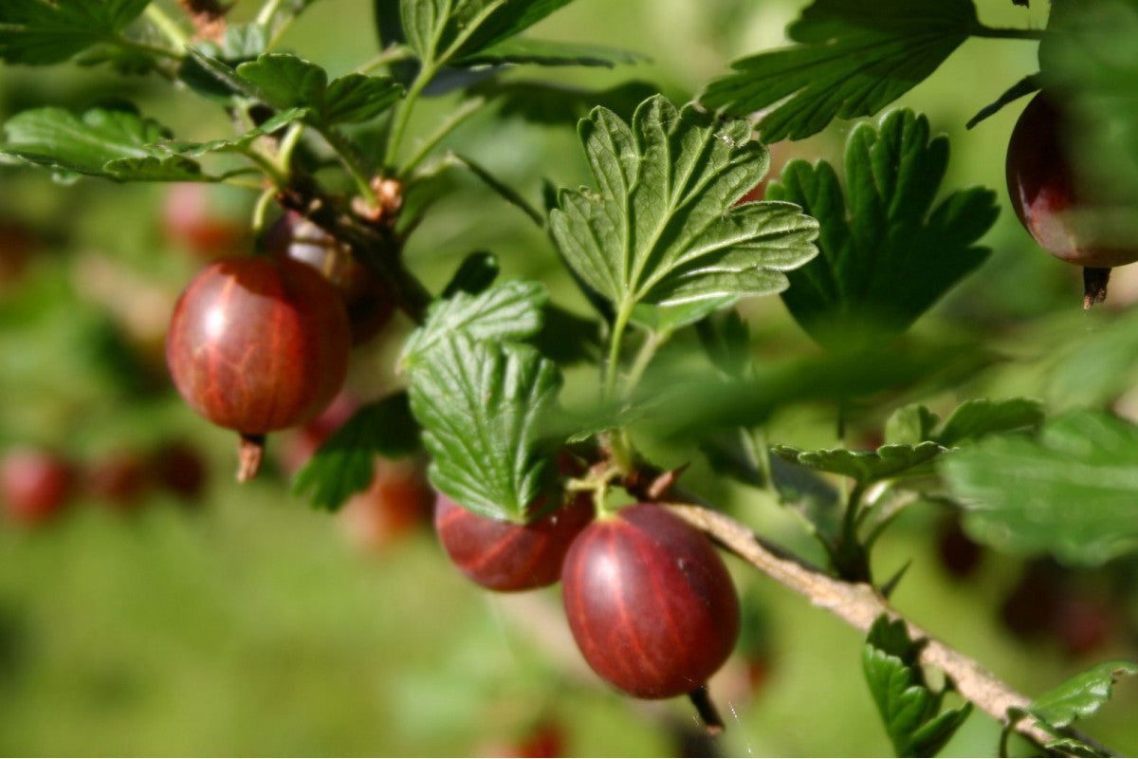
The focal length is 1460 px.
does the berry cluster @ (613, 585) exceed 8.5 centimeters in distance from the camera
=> Yep
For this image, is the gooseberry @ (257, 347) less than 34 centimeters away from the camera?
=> Yep
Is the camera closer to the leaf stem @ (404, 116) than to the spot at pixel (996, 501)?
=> Nope
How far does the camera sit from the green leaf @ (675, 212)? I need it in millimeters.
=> Approximately 143 millimeters.
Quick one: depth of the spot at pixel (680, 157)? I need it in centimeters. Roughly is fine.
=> It's roughly 14 centimeters from the lens.
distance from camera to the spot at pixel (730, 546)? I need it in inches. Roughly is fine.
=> Roughly 6 inches.
